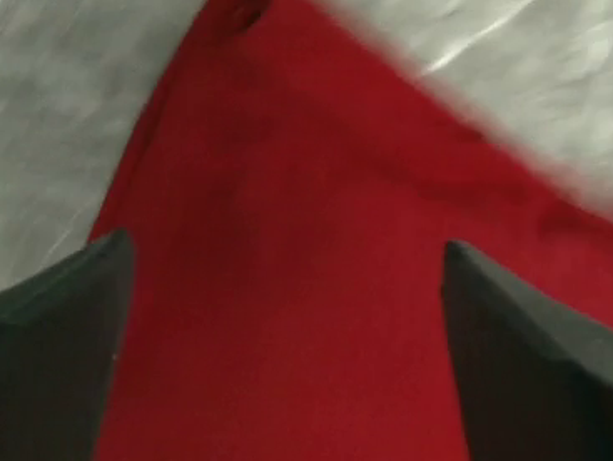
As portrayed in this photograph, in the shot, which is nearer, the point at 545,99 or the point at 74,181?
the point at 74,181

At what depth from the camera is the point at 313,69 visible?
26.6 cm

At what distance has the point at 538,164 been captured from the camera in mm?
358

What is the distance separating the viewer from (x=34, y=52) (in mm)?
221

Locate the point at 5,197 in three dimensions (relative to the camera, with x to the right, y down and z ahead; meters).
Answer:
(-0.108, -0.012, 0.235)

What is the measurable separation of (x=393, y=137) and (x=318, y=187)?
44 mm

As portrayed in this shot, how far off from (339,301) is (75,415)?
198 mm

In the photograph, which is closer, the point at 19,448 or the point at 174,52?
the point at 19,448

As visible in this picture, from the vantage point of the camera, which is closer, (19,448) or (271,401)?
(19,448)

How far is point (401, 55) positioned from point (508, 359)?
213 mm

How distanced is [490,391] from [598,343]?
0.028 m

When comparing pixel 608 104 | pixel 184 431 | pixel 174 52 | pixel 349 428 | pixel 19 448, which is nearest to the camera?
pixel 19 448

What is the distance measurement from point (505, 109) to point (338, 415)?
176mm

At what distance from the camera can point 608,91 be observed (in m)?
0.363

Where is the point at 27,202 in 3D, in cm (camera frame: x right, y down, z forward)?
(-10.2, -1.0, 23.9)

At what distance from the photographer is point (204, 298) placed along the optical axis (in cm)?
28.0

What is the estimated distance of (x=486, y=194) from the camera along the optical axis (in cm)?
33.9

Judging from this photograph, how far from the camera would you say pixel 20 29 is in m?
0.216

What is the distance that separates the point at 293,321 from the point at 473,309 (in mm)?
183

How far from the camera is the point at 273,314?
29.6cm

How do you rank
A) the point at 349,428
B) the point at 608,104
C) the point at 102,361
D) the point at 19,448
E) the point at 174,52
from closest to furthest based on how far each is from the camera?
the point at 19,448 → the point at 102,361 → the point at 174,52 → the point at 349,428 → the point at 608,104

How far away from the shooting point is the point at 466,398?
0.427 ft

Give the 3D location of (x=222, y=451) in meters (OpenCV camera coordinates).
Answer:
(-0.038, 0.100, 0.307)
